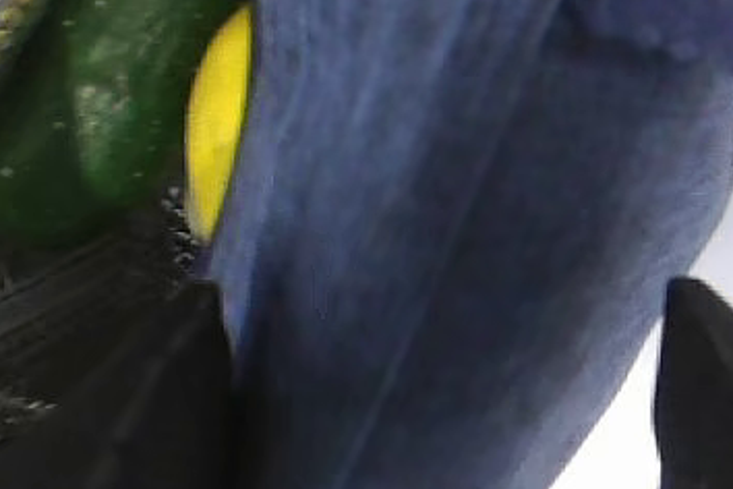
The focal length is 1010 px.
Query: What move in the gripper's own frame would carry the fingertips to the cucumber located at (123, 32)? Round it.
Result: left 2 inches; up 1 inch; forward 3 inches
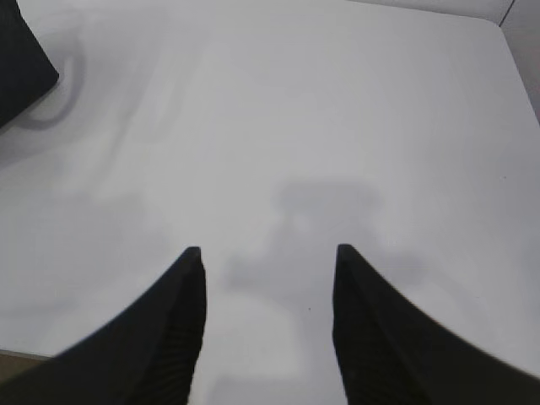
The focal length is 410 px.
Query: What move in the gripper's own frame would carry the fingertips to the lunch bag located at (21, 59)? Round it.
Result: left 10 inches; up 1 inch; forward 15 inches
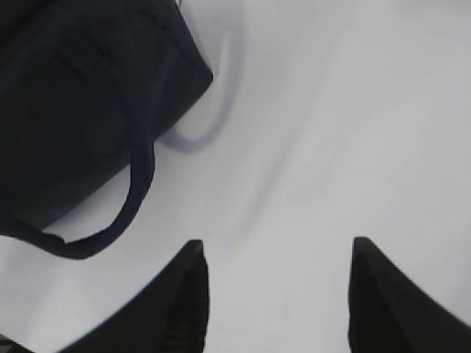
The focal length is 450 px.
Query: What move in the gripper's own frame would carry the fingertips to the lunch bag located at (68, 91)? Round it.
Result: left 5 inches; up 0 inches; forward 7 inches
